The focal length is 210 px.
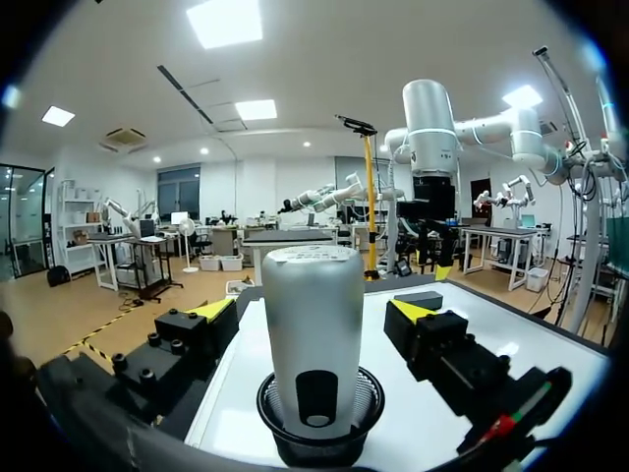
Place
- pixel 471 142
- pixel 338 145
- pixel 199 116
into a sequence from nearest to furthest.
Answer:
pixel 471 142
pixel 199 116
pixel 338 145

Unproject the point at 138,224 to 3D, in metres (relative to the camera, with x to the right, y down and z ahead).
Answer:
(-2.458, -0.065, 2.132)

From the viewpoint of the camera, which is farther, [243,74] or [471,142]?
[243,74]

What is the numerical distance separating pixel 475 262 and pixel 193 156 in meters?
6.795

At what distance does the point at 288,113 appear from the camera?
9.810 ft

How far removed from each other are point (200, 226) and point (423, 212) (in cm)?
500.4

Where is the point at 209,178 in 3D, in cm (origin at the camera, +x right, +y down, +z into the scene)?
(-271.4, -132.5, 482.2)

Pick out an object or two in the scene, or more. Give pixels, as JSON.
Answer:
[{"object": "probe", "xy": [313, 335]}]

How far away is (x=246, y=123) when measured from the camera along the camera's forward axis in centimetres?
318.6

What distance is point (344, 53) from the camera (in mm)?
1540

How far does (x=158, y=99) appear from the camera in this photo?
1.759 meters

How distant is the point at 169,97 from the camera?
5.965 ft

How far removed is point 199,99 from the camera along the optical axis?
6.893 ft

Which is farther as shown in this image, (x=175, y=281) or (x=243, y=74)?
(x=175, y=281)

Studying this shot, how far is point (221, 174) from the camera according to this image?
4849mm

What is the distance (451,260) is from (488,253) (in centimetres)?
537.2

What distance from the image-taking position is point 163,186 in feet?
15.587

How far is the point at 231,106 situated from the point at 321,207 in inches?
87.06
